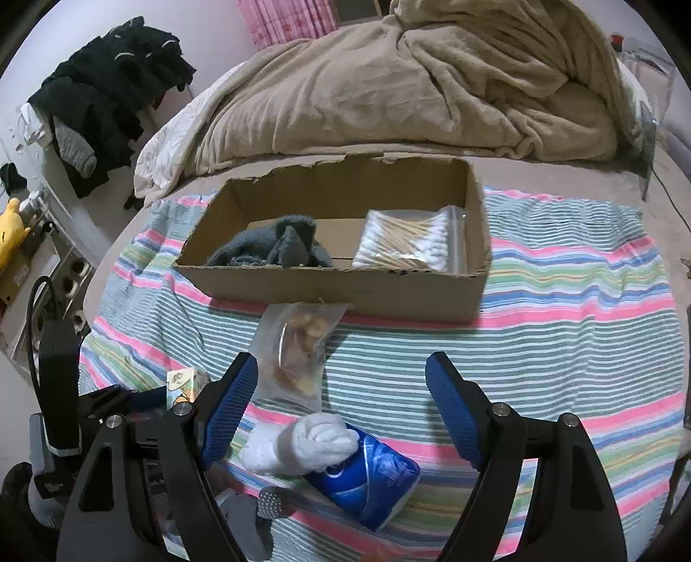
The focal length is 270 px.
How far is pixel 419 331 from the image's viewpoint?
0.183m

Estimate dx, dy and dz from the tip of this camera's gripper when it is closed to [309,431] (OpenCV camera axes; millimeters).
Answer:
(-18, 41, -6)

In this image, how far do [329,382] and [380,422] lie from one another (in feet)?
0.154

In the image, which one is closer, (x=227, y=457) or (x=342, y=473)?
(x=342, y=473)

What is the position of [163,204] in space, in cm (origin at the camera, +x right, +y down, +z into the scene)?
(-30.6, -13.5, 37.1)

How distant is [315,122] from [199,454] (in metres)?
0.476

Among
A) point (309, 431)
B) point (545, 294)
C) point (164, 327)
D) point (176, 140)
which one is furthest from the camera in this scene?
point (176, 140)

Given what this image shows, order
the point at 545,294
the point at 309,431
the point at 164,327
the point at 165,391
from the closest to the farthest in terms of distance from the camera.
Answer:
1. the point at 309,431
2. the point at 545,294
3. the point at 165,391
4. the point at 164,327

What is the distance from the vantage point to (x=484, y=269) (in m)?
0.128

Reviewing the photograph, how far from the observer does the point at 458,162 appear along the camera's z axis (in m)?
0.190

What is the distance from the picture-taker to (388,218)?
8.44 inches

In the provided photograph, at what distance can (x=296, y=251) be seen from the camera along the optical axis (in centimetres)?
16.1

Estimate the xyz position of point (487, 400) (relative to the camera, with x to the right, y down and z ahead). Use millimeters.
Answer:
(50, 40, 75)

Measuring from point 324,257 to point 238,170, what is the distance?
0.428 m

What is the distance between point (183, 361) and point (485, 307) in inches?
10.99

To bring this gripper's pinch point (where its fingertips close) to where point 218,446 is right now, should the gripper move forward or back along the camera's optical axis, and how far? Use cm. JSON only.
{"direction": "back", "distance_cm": 6.1}

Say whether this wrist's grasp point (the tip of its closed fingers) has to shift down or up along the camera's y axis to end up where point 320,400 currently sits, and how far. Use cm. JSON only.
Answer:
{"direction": "down", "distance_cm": 3.9}

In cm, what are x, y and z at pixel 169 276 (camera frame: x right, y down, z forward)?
(-21.1, -0.9, 28.0)

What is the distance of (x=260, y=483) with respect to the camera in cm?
16.5

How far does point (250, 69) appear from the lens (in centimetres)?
48.4

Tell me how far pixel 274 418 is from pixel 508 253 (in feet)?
0.787

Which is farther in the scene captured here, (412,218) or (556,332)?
(412,218)

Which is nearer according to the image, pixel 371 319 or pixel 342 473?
pixel 342 473

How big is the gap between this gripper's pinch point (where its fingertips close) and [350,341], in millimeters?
66

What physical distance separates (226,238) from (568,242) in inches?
14.50

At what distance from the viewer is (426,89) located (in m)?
0.316

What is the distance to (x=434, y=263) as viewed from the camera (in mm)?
179
